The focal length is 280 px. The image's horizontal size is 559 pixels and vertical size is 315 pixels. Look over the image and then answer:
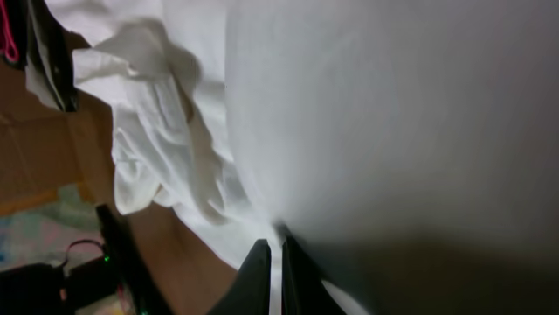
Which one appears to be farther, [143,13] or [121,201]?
[121,201]

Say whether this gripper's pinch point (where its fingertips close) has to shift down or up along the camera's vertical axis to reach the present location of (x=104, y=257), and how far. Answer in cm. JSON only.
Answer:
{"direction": "down", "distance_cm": 13.0}

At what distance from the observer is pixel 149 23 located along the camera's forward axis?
0.134 meters

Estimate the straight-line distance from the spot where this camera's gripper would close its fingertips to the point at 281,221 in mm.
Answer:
15

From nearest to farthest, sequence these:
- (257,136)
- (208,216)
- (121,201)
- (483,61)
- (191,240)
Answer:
1. (483,61)
2. (257,136)
3. (208,216)
4. (191,240)
5. (121,201)

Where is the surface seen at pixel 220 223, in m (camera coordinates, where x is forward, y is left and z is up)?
(0.131, 0.026, -0.031)

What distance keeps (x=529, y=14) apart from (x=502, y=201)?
1.36 inches

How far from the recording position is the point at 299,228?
100mm

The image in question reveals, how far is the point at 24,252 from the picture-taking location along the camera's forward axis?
84.1 centimetres

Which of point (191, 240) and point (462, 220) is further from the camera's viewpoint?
point (191, 240)

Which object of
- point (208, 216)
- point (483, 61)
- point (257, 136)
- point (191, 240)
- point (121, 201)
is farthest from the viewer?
point (121, 201)

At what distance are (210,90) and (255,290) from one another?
3.01 inches

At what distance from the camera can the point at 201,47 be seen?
0.107m

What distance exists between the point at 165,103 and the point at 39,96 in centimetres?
58.2

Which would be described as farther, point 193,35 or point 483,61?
point 193,35

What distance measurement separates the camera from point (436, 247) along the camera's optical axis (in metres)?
0.070

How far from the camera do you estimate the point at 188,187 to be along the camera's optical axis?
12.4 cm

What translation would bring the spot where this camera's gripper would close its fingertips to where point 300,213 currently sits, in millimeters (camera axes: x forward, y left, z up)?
(3, -8, 15)

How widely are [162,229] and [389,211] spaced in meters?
0.254

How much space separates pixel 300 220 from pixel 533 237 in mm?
61

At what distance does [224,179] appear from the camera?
0.122 m

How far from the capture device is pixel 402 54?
61 millimetres

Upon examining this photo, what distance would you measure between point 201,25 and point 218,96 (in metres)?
0.025

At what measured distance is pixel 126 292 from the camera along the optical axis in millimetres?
404

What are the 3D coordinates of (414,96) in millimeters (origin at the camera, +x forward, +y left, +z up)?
(63, -31, 13)

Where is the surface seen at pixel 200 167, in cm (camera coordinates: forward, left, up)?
(12.5, 3.4, -0.5)

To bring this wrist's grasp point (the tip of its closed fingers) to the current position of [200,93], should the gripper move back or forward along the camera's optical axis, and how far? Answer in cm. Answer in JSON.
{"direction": "forward", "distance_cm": 1.9}
